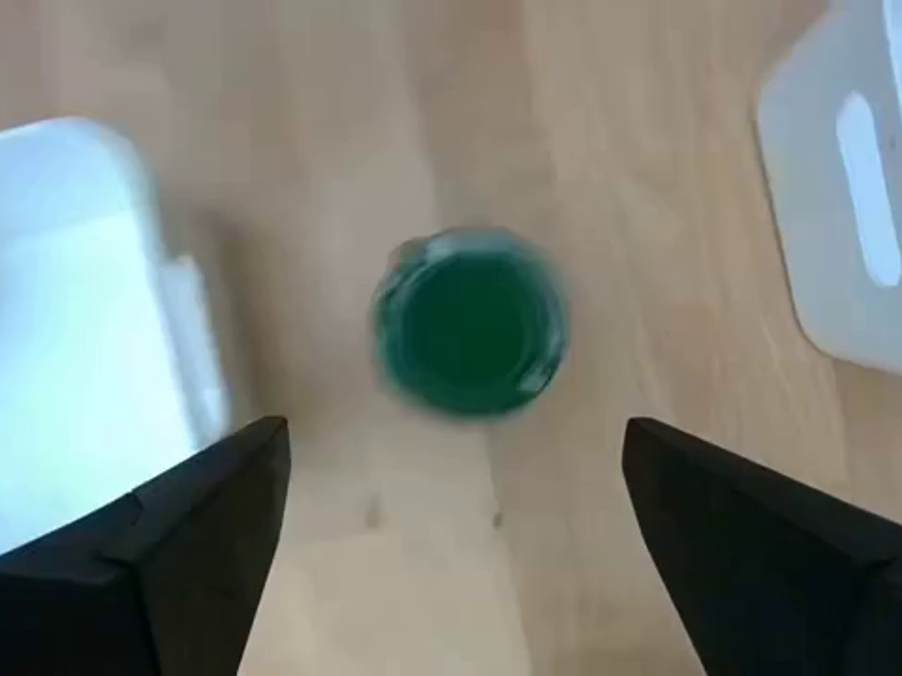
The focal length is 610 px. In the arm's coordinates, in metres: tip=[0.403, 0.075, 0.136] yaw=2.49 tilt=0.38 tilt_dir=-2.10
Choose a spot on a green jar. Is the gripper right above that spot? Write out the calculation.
Green jar: at (468, 323)
Going straight down, the gripper lands at: (456, 430)
Offset right in the image: about 0.003 m
Offset up in the image: about 0.025 m
Image right, in the arm's axes = (cos(yaw), sin(yaw)) = (cos(2.49), sin(2.49)) = (-0.795, 0.606)
Image up, in the arm's axes = (-sin(yaw), cos(yaw)) = (-0.606, -0.795)
Move = offset right * image right + offset up * image up = 0.003 * (-0.795, 0.606) + 0.025 * (-0.606, -0.795) = (-0.018, -0.018) m
Target = tip + move = (0.403, 0.075) + (-0.018, -0.018) = (0.385, 0.057) m
Length of the move = sqrt((-0.018)^2 + (-0.018)^2) = 0.025 m
Lined up (within 0.02 m)? 0.025 >= 0.02, so no
